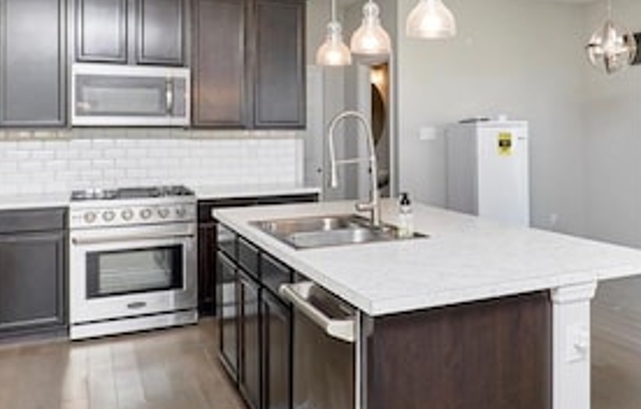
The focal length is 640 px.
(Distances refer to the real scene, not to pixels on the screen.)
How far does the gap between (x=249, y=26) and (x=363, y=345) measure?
3877mm

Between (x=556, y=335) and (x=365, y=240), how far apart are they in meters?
1.03

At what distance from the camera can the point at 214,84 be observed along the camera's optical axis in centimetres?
515

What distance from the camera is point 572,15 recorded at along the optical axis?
6541mm

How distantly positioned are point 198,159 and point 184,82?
687mm

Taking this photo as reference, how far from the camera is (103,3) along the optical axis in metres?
4.84

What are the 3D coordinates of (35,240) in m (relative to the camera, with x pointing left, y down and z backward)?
(1.73, 0.19, -4.54)

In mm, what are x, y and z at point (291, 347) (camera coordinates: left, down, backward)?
(79, 499, -2440)

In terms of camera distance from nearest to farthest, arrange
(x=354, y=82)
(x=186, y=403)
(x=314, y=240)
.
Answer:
1. (x=314, y=240)
2. (x=186, y=403)
3. (x=354, y=82)

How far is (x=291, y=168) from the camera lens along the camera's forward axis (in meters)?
5.69

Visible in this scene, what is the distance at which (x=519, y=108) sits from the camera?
6411 mm

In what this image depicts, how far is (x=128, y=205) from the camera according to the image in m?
4.54

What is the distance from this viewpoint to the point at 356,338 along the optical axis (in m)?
1.83

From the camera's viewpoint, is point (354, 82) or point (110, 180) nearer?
point (110, 180)

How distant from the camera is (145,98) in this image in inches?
196

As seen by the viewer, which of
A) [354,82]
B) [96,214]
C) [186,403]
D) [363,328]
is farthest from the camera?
[354,82]

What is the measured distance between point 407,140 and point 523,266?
4109 millimetres

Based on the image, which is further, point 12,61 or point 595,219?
point 595,219

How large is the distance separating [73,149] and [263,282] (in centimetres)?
295

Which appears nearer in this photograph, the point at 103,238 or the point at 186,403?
the point at 186,403

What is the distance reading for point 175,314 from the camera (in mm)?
4793

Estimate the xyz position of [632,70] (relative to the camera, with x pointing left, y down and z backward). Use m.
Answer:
(-3.13, -1.33, -5.90)

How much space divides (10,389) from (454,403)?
2.80m
